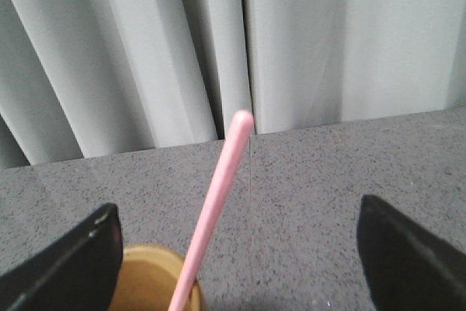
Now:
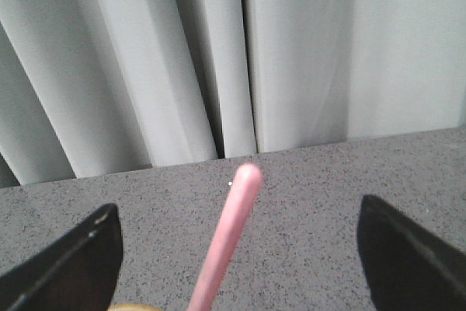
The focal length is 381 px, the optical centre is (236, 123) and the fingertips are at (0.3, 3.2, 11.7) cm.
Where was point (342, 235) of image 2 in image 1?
[332, 205]
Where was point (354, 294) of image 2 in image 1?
[342, 255]
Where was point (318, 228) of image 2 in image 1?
[311, 199]
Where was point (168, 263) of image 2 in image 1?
[172, 232]
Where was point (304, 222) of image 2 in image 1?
[297, 195]
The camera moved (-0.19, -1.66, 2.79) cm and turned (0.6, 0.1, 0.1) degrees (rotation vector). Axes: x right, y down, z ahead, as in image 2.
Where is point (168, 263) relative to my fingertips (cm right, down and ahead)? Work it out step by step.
In image 1: (172, 232)
Lens distortion: small
Corrected for the turn = (172, 232) rotated by (-0.6, -0.1, -0.1) degrees = (171, 236)
Disparity in y = 236 - 263 = -27 px
Pixels from centre = 236 - 123 = 113 px
Depth = (focal length * move down - pixels from centre * move ahead) / disparity = (381 * (-1.66) - 113 * 2.79) / (-27) = (-632.46 - 315.27) / (-27) = -947.73 / (-27) = 35.1 cm
Right of the camera = (x - centre x) * depth / focal length = (168 - 236) * 35.1 / 381 = -6.3 cm
Down from the camera = (y - centre y) * depth / focal length = (263 - 123) * 35.1 / 381 = 12.9 cm
From the fingertips = (right, down, depth) - fingertips = (-6.3, 12.9, 35.1) - (0.3, 3.2, 11.7) = (-6.6, 9.7, 23.4) cm
Would closing now pinch that exact spot? no
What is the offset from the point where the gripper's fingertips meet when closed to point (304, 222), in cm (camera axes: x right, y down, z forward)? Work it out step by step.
In image 1: (297, 195)
Lens distortion: small
Corrected for the turn = (297, 195) rotated by (-0.6, -0.1, -0.1) degrees = (297, 199)
Disparity in y = 199 - 222 = -23 px
Pixels from centre = 199 - 123 = 76 px
Depth = (focal length * move down - pixels from centre * move ahead) / disparity = (381 * (-1.66) - 76 * 2.79) / (-23) = (-632.46 - 212.04) / (-23) = -844.5 / (-23) = 36.7 cm
Right of the camera ~ 6.4 cm
Down from the camera ~ 9.5 cm
From the fingertips = (right, down, depth) - fingertips = (6.4, 9.5, 36.7) - (0.3, 3.2, 11.7) = (6.1, 6.3, 25.0) cm
Would closing now pinch that exact spot? no
